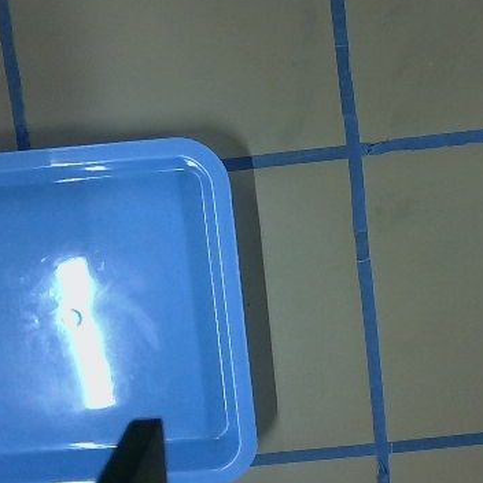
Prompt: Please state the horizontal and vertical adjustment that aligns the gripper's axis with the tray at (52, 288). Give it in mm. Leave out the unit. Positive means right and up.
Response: [-210, -48]

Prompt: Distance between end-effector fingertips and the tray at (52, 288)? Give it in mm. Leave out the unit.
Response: 393

